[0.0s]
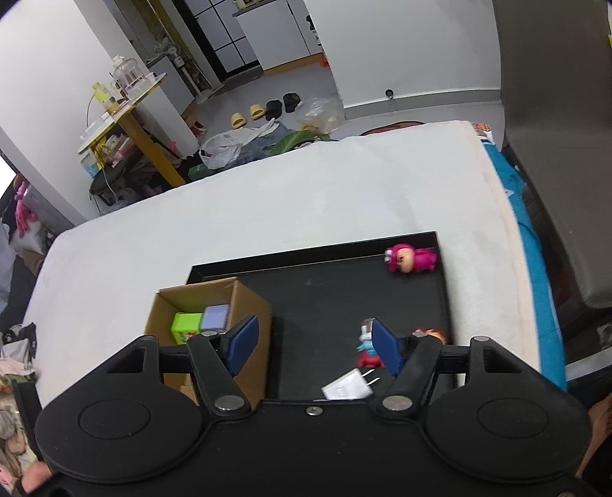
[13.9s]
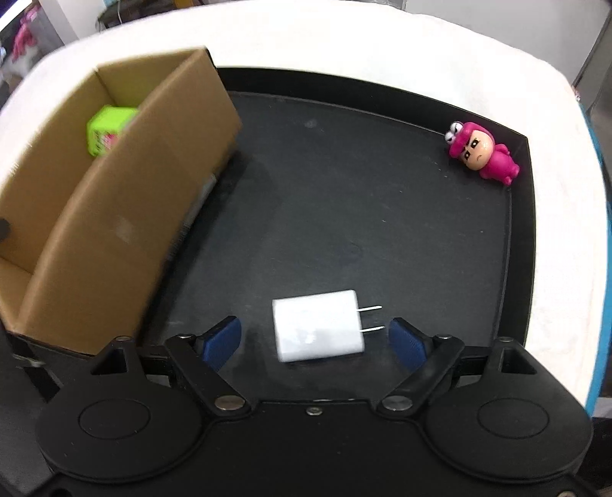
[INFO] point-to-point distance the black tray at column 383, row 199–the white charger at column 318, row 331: 0.102 m
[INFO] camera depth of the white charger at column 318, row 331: 0.146 m
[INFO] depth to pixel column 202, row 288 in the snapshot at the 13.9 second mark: 0.178 m
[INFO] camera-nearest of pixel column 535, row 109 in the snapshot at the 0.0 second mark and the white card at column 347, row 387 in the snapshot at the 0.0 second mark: the white card at column 347, row 387 in the snapshot at the 0.0 second mark
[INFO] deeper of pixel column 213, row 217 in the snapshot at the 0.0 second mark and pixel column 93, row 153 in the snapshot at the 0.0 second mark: pixel column 93, row 153 in the snapshot at the 0.0 second mark
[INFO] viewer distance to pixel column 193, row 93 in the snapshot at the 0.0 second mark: 2.476 m
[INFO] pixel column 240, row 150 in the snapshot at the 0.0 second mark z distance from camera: 1.524 m
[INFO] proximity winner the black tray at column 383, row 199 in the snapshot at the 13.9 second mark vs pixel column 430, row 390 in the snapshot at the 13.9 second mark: pixel column 430, row 390 in the snapshot at the 13.9 second mark
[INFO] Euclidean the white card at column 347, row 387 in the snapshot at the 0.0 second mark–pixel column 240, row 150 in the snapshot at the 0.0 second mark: 1.515 m
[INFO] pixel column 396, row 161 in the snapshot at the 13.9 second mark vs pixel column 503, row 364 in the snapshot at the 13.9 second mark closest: pixel column 503, row 364 in the snapshot at the 13.9 second mark
